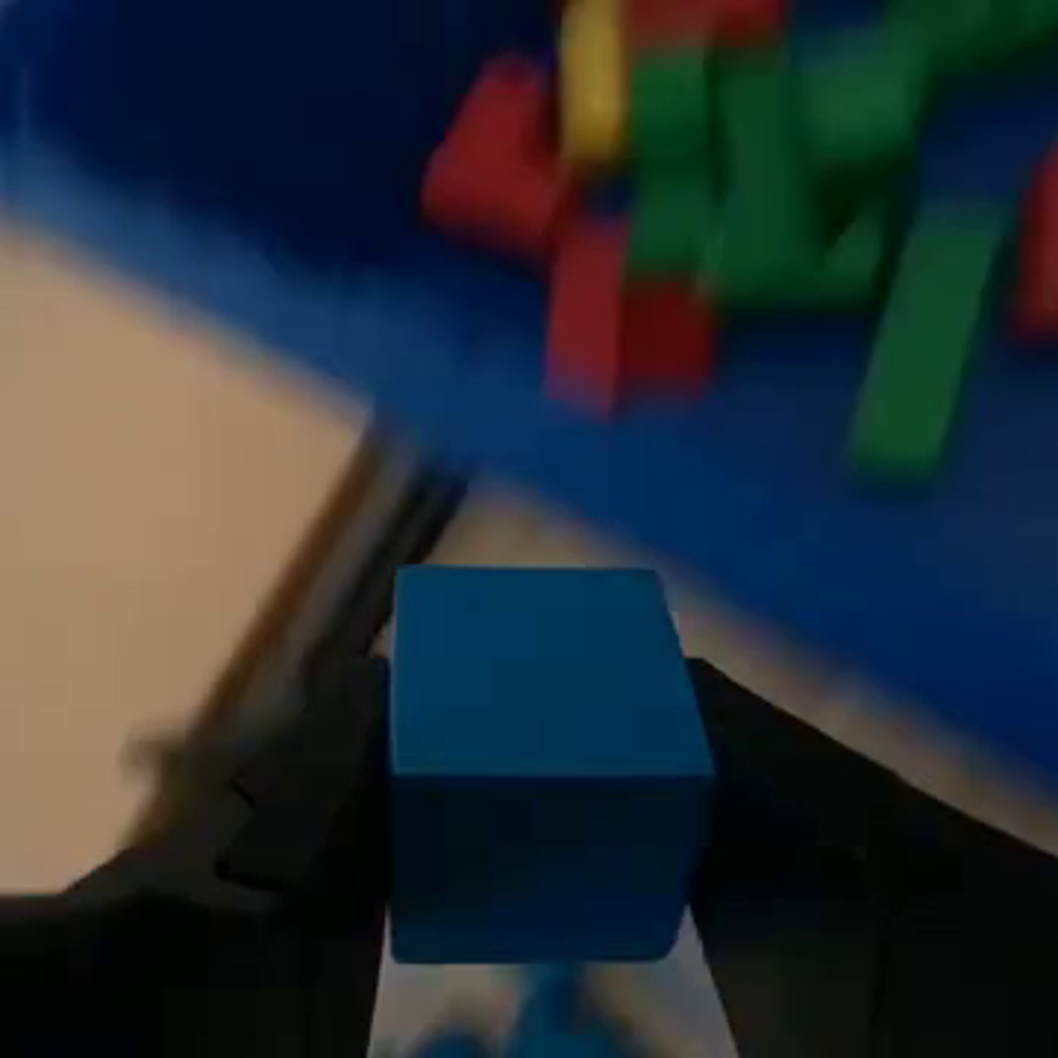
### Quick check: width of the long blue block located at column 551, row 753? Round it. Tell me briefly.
About 3 centimetres across.

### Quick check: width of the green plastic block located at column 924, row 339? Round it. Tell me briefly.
About 3 centimetres across.

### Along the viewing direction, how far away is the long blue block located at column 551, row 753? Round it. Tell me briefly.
Maybe 8 centimetres.

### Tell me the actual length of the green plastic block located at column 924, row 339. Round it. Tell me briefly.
Around 10 centimetres, longest side.

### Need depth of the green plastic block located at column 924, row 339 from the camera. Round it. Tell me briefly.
32 centimetres from the camera.

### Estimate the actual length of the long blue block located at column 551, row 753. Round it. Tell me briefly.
Maybe 4 centimetres.

